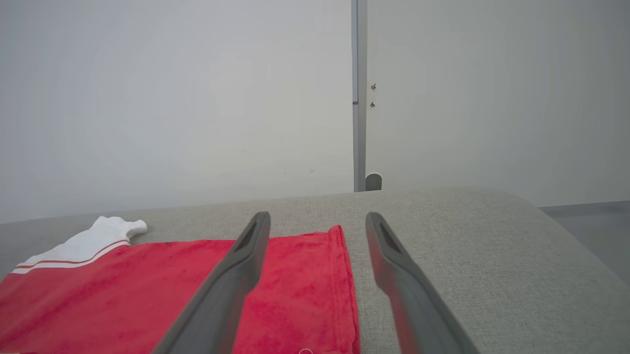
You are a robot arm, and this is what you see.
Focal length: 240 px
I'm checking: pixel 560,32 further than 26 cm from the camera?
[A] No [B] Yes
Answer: B
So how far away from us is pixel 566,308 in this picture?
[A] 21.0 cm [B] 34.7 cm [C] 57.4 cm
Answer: A
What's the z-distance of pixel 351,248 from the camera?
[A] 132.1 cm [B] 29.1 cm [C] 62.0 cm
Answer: B
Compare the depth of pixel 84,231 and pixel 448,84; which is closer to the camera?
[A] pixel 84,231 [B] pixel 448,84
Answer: A
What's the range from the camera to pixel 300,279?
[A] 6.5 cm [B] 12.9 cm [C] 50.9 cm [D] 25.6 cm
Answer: D
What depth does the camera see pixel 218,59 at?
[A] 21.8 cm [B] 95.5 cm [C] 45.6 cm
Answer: C
